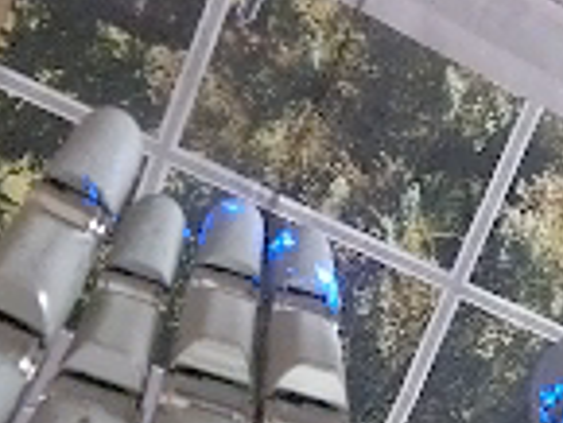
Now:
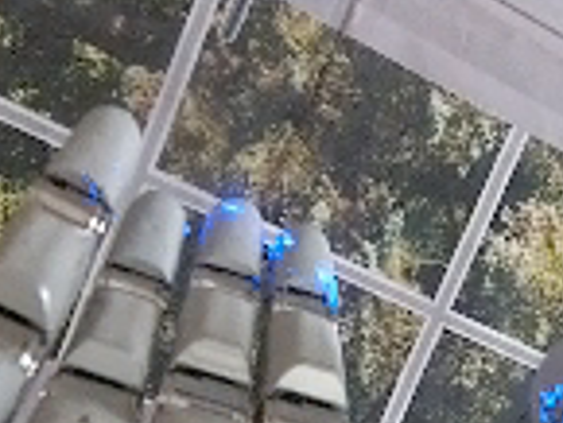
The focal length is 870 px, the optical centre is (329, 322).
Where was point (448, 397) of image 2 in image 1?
[465, 368]
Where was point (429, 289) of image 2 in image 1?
[445, 261]
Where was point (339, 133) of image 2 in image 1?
[358, 110]
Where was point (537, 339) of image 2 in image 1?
[554, 311]
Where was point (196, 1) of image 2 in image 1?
out of view
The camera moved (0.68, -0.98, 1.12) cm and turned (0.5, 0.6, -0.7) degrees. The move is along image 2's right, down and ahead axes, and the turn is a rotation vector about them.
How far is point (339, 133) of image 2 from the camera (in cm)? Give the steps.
Match in image 1: (358, 110)
Lens distortion: small, but non-square pixels can throw off triangulation
Estimated depth ≈ 50.0 cm
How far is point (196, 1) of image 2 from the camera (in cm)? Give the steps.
Match in image 1: out of view, so can't triangulate
Estimated depth ≈ 47.2 cm
